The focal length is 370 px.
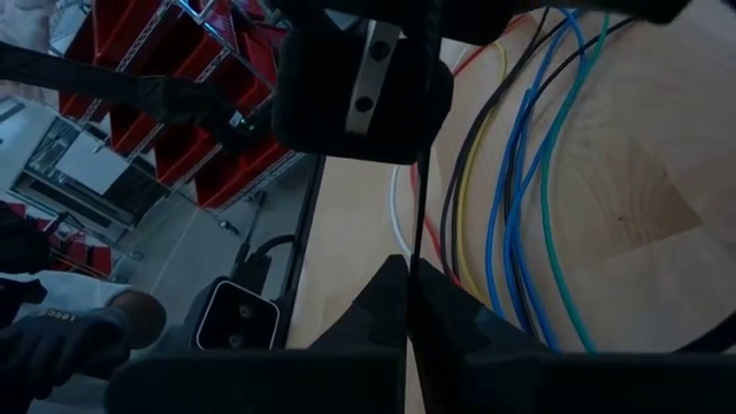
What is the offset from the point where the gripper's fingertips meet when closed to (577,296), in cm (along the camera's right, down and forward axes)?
(6.1, 1.1, 1.7)

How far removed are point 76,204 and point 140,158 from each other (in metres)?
1.451

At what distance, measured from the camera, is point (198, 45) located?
2.116m

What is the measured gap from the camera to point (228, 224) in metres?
3.153

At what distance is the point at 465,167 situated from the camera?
0.212 meters

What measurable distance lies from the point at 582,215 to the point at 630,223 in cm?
1.7

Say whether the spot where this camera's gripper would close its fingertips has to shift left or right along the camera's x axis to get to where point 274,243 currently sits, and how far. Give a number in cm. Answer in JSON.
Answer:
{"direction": "left", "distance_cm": 8.5}

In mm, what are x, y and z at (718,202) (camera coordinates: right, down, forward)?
(107, -2, 114)

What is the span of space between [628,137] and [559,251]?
56 mm

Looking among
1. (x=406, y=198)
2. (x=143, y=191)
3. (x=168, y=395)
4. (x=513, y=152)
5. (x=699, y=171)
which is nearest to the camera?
(x=168, y=395)

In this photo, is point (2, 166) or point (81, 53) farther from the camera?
point (2, 166)

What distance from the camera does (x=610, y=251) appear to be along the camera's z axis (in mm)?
128

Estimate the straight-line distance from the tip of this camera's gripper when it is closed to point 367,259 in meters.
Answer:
0.117

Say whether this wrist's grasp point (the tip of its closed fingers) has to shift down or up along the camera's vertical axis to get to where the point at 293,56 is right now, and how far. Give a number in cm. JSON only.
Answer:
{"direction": "up", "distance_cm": 6.9}

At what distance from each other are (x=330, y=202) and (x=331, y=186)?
22 mm

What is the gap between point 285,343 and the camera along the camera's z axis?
0.231m

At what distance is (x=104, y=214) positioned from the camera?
3.602 meters

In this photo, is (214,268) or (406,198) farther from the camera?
(214,268)

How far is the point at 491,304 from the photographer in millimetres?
148

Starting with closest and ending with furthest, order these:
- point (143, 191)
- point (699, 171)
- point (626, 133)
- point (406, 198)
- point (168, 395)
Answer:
point (168, 395)
point (699, 171)
point (626, 133)
point (406, 198)
point (143, 191)

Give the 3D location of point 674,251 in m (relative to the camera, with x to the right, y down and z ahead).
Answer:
(0.094, 0.013, 0.114)

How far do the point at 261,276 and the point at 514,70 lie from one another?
213mm

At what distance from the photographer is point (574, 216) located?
0.146 meters

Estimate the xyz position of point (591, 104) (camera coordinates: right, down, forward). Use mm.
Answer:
(104, -50, 174)

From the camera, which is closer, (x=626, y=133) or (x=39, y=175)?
(x=626, y=133)

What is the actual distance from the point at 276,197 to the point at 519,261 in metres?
2.837

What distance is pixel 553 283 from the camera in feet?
0.443
